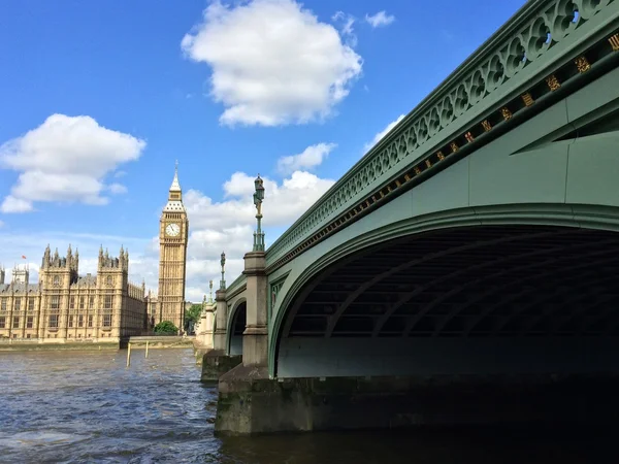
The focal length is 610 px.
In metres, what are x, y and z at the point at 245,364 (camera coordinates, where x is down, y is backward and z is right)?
(3.94, -18.11, -1.92)

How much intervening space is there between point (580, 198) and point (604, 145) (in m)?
0.42

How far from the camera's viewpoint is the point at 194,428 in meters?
19.7

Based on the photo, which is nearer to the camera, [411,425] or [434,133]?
[434,133]

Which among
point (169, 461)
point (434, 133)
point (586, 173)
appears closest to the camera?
point (586, 173)

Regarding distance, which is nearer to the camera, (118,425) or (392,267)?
(392,267)

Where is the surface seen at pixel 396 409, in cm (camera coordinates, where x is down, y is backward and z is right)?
(506, -1733, 248)

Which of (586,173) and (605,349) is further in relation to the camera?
(605,349)

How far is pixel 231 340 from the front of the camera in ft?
121

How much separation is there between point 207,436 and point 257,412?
7.14 feet

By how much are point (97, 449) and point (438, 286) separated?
10.2 m

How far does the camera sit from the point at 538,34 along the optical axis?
16.3 ft

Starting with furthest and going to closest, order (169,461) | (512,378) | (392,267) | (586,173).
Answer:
1. (512,378)
2. (169,461)
3. (392,267)
4. (586,173)

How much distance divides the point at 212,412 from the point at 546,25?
2151 cm

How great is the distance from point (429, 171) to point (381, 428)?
11.9 m

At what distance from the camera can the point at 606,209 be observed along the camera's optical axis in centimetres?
421

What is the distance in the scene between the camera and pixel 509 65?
17.6ft

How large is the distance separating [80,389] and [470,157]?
30.9m

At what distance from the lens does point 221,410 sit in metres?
16.9

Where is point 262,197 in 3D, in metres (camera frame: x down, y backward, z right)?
(-1.11, -19.59, -1.51)

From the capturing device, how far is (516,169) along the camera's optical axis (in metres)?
5.26

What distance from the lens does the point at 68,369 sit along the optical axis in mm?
50062

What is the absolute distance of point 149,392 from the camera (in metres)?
31.3
